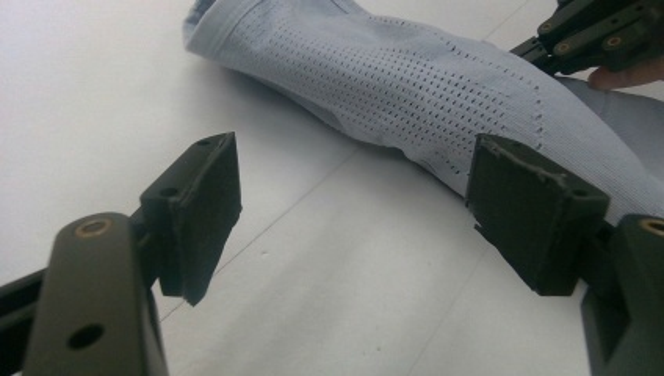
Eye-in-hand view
Can you tell how far pixel (187,61) is from the camera? (in centimeters) Number only. -> 22.3
closer to camera: pixel (663,271) or pixel (573,359)? -> pixel (663,271)
How far is pixel (182,243) from me, looking through this camera? (in centimeters) Number only. -> 7.6
please estimate depth for pixel (25,321)
(in centimeters) Number only. -> 6.0
Which of pixel (356,163) or pixel (198,309) is the shorter distance from the camera? -> pixel (198,309)
